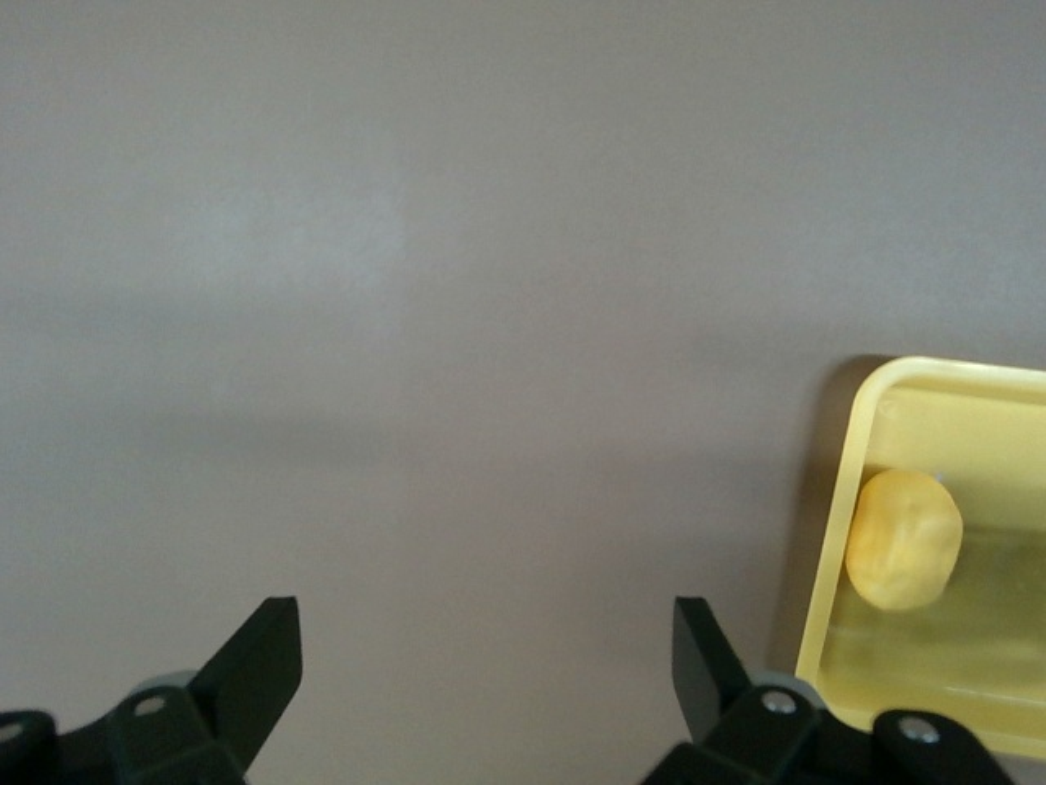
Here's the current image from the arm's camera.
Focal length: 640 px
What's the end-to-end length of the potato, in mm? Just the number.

92

